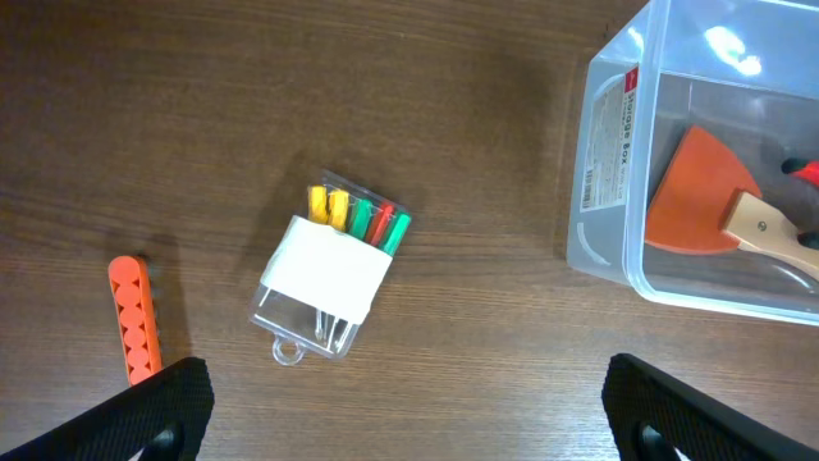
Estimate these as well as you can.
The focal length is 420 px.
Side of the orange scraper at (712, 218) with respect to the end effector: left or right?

Right.

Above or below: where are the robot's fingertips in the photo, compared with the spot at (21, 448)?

Above.

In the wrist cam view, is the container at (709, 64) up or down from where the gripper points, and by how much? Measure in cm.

4.9 centimetres up.

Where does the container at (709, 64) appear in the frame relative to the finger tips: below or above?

Above.

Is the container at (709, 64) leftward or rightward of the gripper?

Right.

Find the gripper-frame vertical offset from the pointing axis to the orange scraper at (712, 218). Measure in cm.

5.5 centimetres down.

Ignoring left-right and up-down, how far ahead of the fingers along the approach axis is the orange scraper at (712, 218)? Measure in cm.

21.3 centimetres.

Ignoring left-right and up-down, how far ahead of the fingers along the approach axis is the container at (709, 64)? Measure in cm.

25.5 centimetres.

